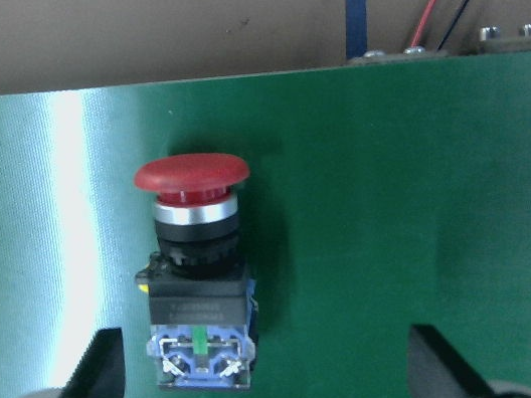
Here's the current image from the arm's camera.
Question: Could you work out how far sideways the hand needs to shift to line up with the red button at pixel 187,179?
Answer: Left by 2.5 cm

